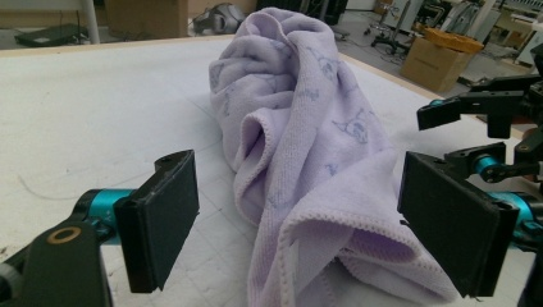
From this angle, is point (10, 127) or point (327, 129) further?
point (10, 127)

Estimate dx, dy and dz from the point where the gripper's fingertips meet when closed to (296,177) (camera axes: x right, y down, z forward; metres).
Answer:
(0.002, 0.003, 0.014)

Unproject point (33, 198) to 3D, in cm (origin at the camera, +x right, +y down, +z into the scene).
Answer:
(-13.8, 2.6, 15.9)

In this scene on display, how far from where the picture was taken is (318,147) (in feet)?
0.473

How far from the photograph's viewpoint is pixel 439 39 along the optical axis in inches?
92.13

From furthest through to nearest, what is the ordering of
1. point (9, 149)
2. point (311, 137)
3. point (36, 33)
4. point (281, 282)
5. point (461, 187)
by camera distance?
point (36, 33)
point (9, 149)
point (311, 137)
point (281, 282)
point (461, 187)

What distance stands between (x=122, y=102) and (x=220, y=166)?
122 mm

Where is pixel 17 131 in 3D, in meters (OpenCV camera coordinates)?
(-0.185, -0.016, 0.201)

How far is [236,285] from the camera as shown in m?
0.143

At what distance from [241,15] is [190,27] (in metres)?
0.450

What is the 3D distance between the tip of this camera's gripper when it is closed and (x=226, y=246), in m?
0.075

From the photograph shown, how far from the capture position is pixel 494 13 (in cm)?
270.4

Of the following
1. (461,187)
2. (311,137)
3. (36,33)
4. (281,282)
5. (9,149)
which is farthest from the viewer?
(36,33)

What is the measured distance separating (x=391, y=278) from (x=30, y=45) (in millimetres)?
2270

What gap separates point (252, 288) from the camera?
0.418ft

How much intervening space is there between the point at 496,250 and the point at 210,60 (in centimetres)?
37.2

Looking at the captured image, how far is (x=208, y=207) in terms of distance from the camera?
17.9cm

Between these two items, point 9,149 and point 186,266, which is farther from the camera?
point 9,149

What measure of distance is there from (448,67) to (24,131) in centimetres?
281.1

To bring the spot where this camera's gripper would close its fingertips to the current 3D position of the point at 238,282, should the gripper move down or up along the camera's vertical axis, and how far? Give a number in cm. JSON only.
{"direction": "down", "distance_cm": 6.0}

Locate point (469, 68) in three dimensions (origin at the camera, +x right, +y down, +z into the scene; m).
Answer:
(2.275, -0.980, 3.174)

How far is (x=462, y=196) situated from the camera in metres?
0.070

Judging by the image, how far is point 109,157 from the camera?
0.197m

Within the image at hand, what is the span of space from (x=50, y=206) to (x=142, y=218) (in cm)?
13.6

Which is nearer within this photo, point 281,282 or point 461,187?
point 461,187

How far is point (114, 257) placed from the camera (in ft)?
0.465

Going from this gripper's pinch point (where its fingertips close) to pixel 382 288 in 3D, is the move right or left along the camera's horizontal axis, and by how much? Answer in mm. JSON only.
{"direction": "right", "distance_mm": 52}
